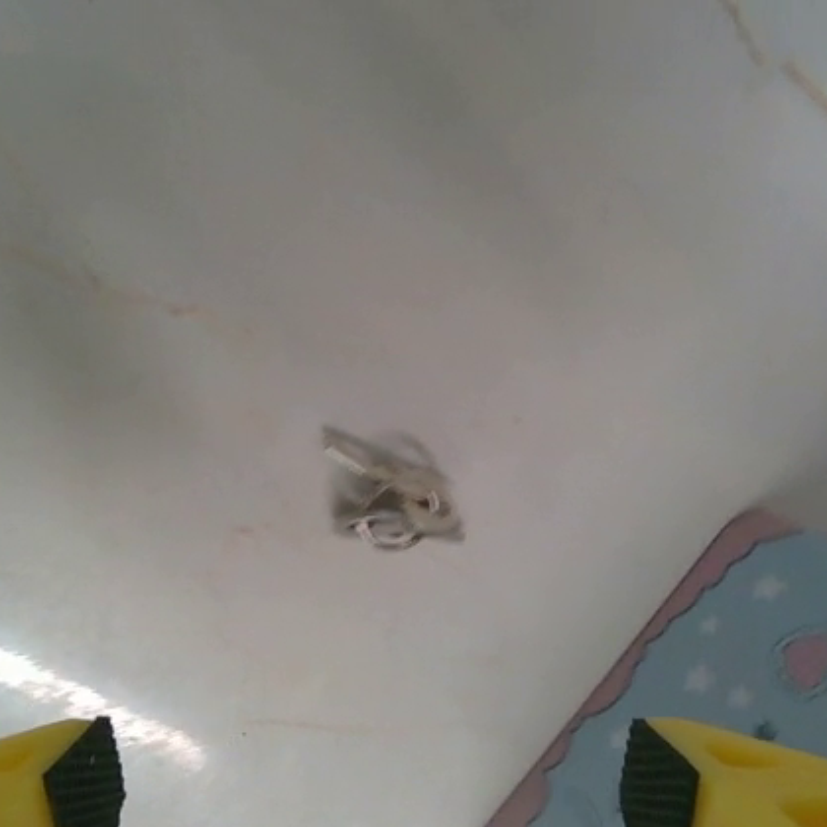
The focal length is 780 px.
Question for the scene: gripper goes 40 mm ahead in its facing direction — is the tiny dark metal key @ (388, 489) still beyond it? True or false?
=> true
